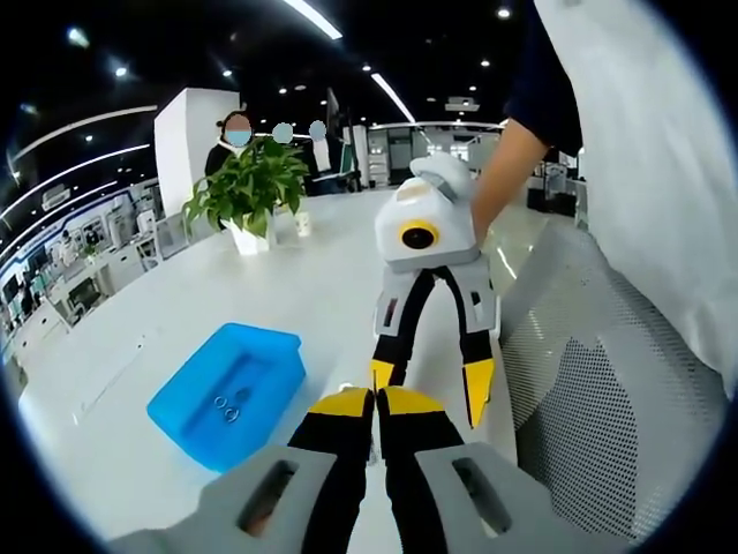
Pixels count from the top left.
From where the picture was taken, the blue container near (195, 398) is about 199 millimetres away.
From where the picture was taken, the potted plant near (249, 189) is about 489 millimetres away.
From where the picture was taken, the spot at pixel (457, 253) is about 175 millimetres away.
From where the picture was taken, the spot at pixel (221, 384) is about 237 millimetres away.
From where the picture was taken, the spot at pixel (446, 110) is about 4654 millimetres away.
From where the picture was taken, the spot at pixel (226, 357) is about 258 millimetres away.
